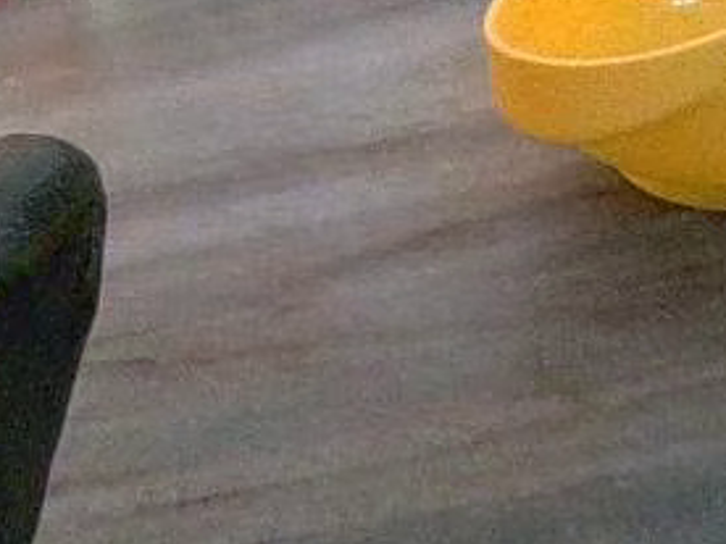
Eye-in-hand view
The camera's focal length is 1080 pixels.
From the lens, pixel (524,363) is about 8.5 inches away.
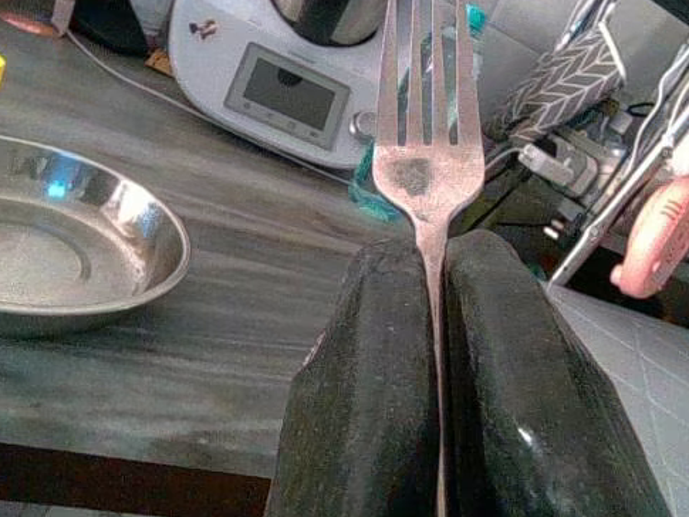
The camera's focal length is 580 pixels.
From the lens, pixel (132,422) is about 9.9 inches away.
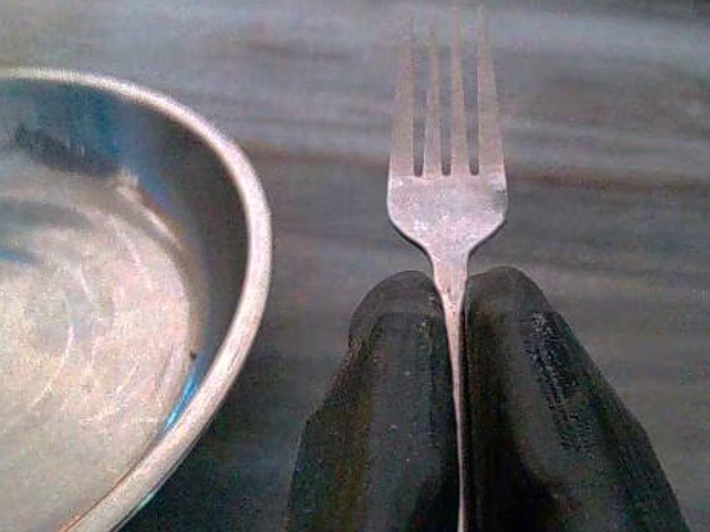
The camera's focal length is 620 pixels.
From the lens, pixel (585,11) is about 11.5 inches away.
